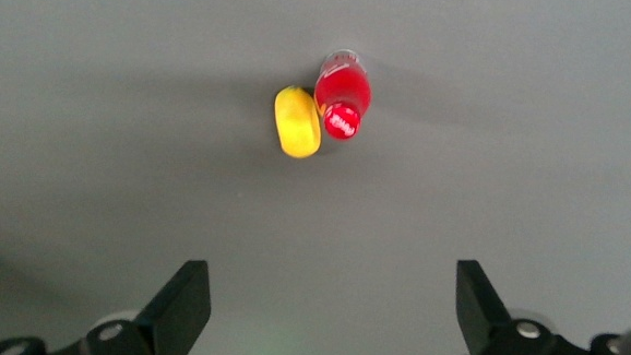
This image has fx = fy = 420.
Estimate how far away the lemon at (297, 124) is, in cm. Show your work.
Real span ≈ 8.0 cm
Opposite edges: (291, 86), (303, 157)
Apparent span = sqrt((303 - 291)^2 + (157 - 86)^2) = 72 px
Distance from the camera = focal length * real span / apparent span = 420 * 8.0 / 72 = 46.7 cm
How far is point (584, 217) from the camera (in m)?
0.551
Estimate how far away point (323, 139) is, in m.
0.506
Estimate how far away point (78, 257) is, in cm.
55.0
